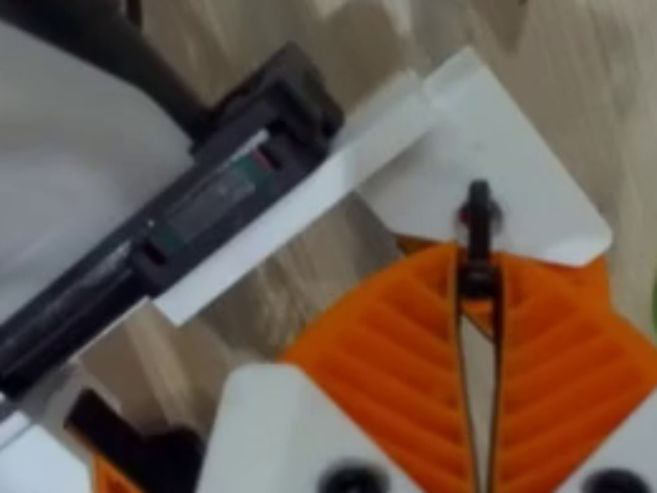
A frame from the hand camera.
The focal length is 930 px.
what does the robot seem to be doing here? gripping a small black part by a white piece
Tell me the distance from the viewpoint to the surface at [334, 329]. around 15.7 centimeters
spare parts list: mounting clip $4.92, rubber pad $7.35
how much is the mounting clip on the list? the mounting clip costs $4.92.
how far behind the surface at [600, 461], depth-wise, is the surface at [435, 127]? around 7.5 centimeters
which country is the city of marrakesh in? marrakesh is in morocco.
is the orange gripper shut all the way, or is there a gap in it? it's nearly shut, with a narrow gap still showing down the middle.
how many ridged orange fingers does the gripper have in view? two
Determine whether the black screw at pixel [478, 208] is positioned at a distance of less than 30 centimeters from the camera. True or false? true
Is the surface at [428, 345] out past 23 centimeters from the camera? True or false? false
